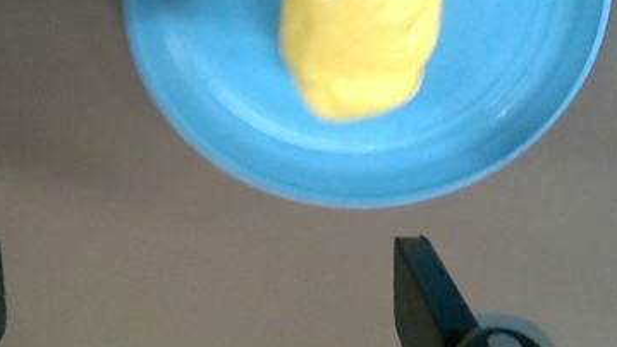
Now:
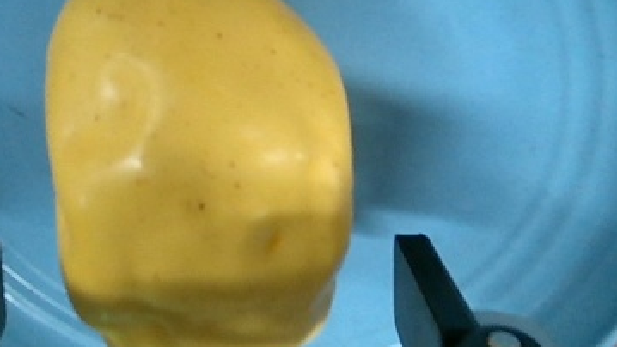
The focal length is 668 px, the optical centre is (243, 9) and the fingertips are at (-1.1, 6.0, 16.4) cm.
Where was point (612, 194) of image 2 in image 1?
[565, 31]
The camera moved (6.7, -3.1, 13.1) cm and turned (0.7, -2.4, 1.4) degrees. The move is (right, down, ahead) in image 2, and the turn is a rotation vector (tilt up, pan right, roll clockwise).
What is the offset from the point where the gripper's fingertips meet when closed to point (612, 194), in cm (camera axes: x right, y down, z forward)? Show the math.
Match in image 1: (565, 31)
Lens distortion: small
Without the rotation = (565, 31) rotated by (-0.7, 2.4, -1.4) degrees = (601, 31)
Shift in y = 31 - 194 = -163 px
Pixels from centre = 31 - 9 = 22 px
Depth = (focal length × move down - pixels from centre × move ahead) / shift = (668 × (-3.1) - 22 × 13.1) / (-163) = (-2070.8 - 288.2) / (-163) = -2359 / (-163) = 14.5 cm
Right of the camera = (x - centre x) × depth / focal length = (612 - 243) × 14.5 / 668 = 8.0 cm
Down from the camera = (y - centre y) × depth / focal length = (194 - 9) × 14.5 / 668 = 4.0 cm
Offset = (right, down, depth) - fingertips = (8.0, 4.0, 14.5) - (-1.1, 6.0, 16.4) = (9.1, -2.0, -1.9) cm
Between the fingers? no
